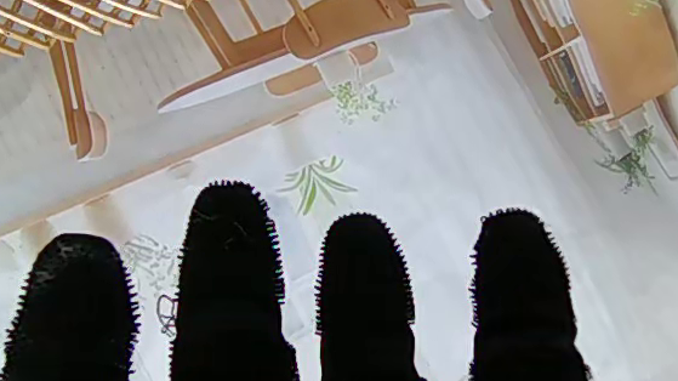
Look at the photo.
Which is farther away in this picture, point <579, 279> or point <224, 35>? Use a full sentence.
Answer: Of the pair point <579, 279> and point <224, 35>, the one farther out is point <579, 279>.
Need the closer of point <586, 118> and point <73, 229> to the camera. Use a full sentence.
Answer: Depth-wise, of point <586, 118> and point <73, 229>, the nearer is point <73, 229>.
Would you say point <342, 96> sits under 1 meter away from the camera? Return a boolean.
Answer: true
Range to point <488, 154>? Use a full sentence.
Answer: The camera sees point <488, 154> at a depth of 0.829 meters.
Find the depth of point <440, 123>. Use a full sentence.
Answer: Relative to the camera, point <440, 123> sits at a depth of 0.809 meters.
